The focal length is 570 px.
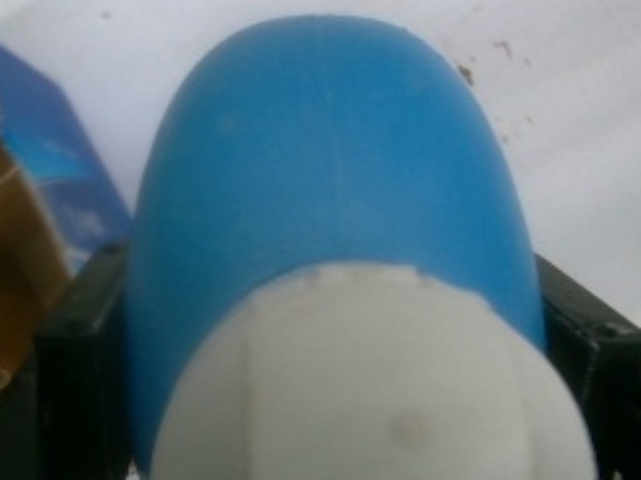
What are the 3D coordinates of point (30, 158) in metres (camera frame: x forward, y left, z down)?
(0.271, 0.146, -0.041)

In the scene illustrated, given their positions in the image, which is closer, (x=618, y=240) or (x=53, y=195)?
(x=53, y=195)

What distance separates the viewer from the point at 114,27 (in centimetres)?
41.3

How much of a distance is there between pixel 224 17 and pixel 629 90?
0.297 metres

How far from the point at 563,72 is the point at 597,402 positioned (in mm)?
406

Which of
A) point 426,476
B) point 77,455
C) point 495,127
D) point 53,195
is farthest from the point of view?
point 495,127

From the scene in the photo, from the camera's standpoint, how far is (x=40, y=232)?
391 millimetres

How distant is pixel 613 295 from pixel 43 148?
0.401 metres

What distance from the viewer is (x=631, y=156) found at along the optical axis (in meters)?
0.440

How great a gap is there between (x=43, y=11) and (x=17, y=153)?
21.0 centimetres

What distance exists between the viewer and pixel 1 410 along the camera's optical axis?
0.203 feet

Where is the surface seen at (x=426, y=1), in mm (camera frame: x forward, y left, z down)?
(427, -75, -173)

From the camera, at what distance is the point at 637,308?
1.451 ft

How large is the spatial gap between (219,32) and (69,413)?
0.391m

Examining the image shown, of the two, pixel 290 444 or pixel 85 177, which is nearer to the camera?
pixel 290 444

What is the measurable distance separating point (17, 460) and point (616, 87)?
472 mm

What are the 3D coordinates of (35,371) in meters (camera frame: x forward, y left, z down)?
(0.070, 0.037, 0.017)

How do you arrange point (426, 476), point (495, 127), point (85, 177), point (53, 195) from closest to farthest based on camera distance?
point (426, 476), point (53, 195), point (85, 177), point (495, 127)

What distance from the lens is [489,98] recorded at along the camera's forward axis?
43.1cm

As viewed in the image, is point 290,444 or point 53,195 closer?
point 290,444

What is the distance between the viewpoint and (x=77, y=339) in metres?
0.070

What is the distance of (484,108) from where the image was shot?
1.414ft

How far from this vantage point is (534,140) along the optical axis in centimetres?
43.4
